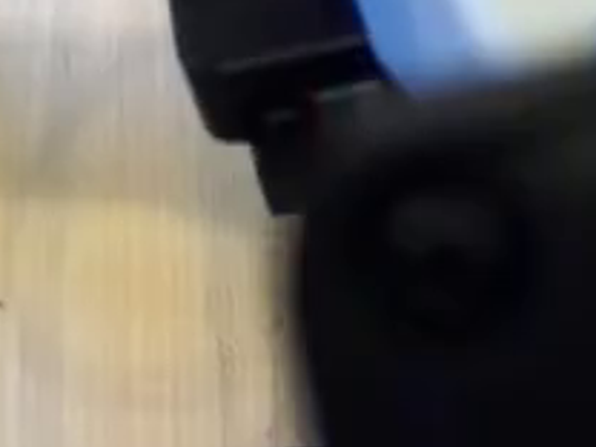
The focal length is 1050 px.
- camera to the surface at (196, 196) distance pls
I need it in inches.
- The camera is separated from the surface at (196, 196) by 13.4 inches.
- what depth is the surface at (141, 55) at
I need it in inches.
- The camera sees the surface at (141, 55) at a depth of 14.0 inches.
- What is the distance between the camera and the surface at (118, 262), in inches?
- The scene depth at the surface at (118, 262) is 13.3 inches.
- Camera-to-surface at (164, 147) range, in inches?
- In this image, the depth of the surface at (164, 147) is roughly 13.6 inches.
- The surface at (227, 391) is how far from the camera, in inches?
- In camera coordinates, the surface at (227, 391) has a depth of 12.7 inches.
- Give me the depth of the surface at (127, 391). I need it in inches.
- The surface at (127, 391) appears at a camera distance of 12.9 inches.
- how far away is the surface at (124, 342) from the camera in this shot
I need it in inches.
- The range from the camera to the surface at (124, 342) is 13.0 inches.
